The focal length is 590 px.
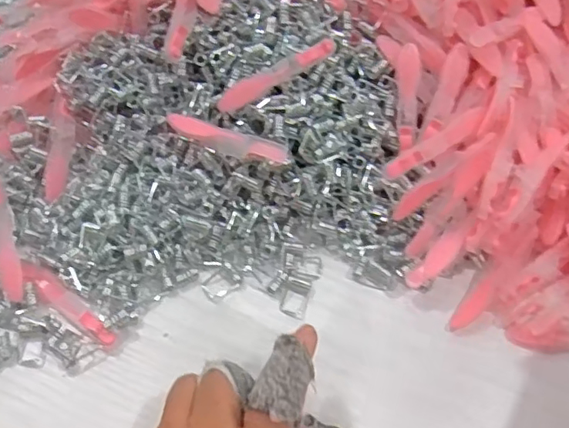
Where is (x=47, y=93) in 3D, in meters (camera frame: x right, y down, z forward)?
(-0.157, -0.079, 0.390)

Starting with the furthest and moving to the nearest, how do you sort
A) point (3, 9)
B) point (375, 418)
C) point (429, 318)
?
point (3, 9) → point (429, 318) → point (375, 418)

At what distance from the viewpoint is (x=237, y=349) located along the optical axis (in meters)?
0.333

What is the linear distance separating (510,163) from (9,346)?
11.90 inches

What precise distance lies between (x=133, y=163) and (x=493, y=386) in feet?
0.822

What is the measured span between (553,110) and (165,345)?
0.278 metres

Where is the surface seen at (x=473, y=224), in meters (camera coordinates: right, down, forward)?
(0.112, 0.006, 0.349)

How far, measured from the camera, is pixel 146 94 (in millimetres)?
384

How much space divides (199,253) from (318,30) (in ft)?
0.528

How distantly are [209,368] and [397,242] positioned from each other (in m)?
0.145

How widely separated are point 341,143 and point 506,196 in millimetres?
103

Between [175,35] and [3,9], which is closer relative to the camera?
[175,35]

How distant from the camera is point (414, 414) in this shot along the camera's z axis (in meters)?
0.317

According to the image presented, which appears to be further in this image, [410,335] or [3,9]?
[3,9]

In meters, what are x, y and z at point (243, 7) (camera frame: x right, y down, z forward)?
(-0.027, -0.137, 0.392)

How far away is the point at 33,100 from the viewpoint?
1.273ft

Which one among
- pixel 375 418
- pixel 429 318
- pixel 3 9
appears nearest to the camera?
pixel 375 418

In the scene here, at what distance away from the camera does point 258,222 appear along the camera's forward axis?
1.179ft

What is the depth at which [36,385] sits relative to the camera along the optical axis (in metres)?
0.316

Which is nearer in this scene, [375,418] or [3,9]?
[375,418]

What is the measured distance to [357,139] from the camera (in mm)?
372

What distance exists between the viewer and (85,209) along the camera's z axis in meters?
0.361

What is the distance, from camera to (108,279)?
1.114ft
